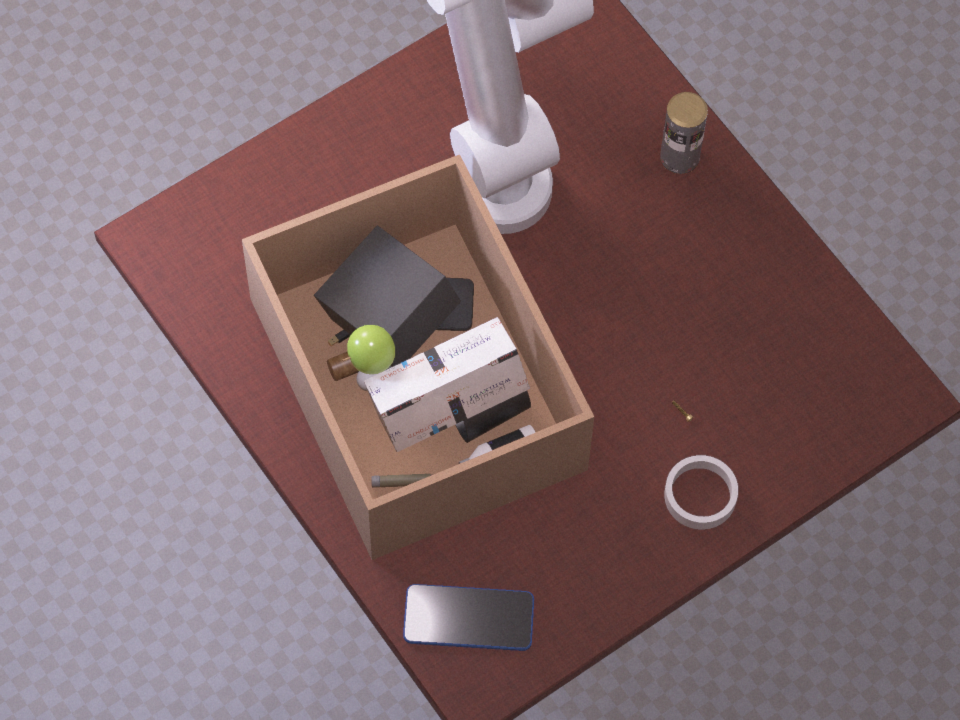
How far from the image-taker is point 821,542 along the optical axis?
4.232 metres

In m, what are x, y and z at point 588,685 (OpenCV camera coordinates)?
(0.164, 0.492, 4.131)

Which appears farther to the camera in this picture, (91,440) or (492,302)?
(91,440)

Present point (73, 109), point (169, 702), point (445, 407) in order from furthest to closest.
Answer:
point (73, 109) > point (169, 702) > point (445, 407)

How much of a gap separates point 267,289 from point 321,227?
12.5 centimetres

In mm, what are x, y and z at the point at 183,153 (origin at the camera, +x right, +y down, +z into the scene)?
(-489, -340, 4508)

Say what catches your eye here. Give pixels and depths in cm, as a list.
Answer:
- can (683, 132): 356.4 cm
- box (388, 293): 345.6 cm

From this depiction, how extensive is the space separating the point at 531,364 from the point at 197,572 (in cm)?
90.7

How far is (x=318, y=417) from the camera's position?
338.9cm

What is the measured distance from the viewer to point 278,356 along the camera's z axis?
3.537 meters

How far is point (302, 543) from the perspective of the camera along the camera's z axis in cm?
422.2

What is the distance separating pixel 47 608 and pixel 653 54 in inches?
50.16

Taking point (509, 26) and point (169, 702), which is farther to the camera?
point (169, 702)

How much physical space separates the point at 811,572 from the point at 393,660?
2.158 feet

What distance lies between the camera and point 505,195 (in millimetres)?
3584

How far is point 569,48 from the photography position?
147.65 inches

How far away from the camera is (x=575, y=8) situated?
3496 millimetres

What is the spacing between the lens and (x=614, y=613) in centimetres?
340.7
